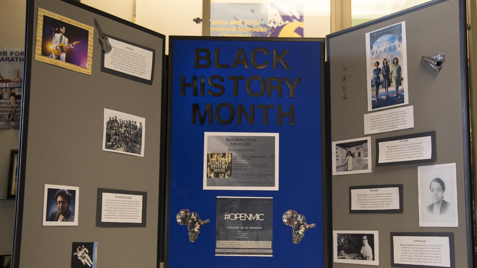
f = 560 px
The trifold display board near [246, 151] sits 75.2in from the camera.
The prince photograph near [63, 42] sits 68.2in from the camera.
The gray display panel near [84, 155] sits 68.4in from the camera.
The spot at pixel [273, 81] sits 77.7in from the camera.
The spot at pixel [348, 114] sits 75.5in from the camera.
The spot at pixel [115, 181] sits 70.7in from the camera.
